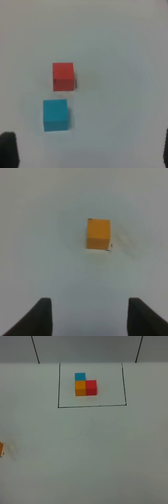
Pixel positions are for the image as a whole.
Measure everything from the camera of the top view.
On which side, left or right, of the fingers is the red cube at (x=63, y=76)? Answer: left
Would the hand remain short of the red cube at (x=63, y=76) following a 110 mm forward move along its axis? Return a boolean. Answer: true
